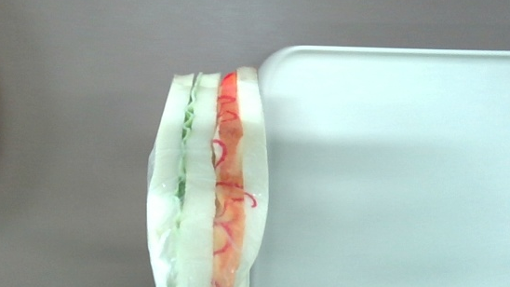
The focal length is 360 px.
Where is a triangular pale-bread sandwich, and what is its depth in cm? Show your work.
Location: (205, 193)
Opposite edges: (147, 229), (263, 229)
Span in pixels = 263 - 147 = 116 px
Actual span ≈ 4.3 cm
Depth = focal length * actual span / span in pixels = 360 * 4.3 / 116 = 13.3 cm
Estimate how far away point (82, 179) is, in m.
0.328
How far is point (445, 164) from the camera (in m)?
0.302
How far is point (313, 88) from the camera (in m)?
0.293
